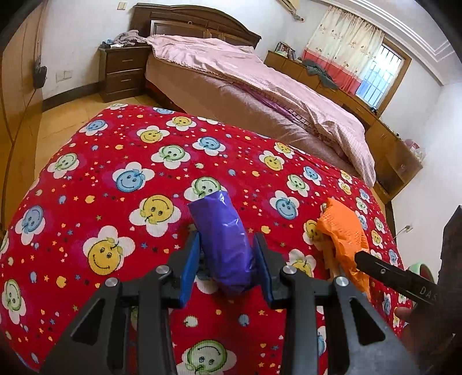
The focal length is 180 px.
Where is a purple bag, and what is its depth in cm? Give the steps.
Location: (225, 244)
Edges: (203, 251), (246, 236)
Apparent size = √((246 - 203)² + (251 - 236)²) = 46 px
Real size ≈ 2.9 cm
Depth = focal length · real size / apparent size = 180 · 2.9 / 46 = 11.3 cm
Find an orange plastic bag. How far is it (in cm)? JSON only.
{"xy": [339, 221], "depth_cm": 15.8}
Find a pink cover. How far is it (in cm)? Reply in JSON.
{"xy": [215, 57], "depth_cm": 109.3}
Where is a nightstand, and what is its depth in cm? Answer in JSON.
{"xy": [122, 67], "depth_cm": 100.7}
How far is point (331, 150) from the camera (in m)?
0.674
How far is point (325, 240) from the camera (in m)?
0.165
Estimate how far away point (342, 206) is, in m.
0.186
